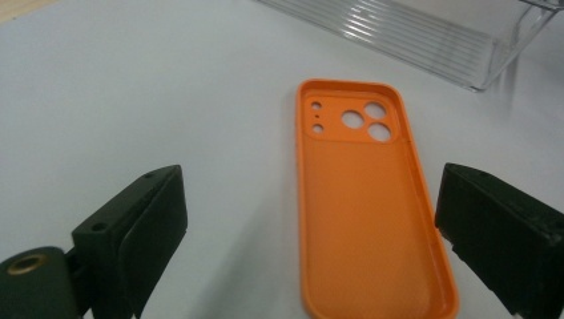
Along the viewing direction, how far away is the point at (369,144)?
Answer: 7.7 in.
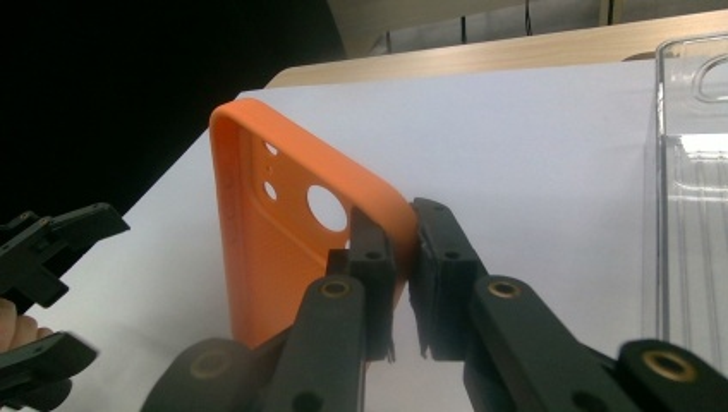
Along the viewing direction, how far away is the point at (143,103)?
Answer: 46.0 in.
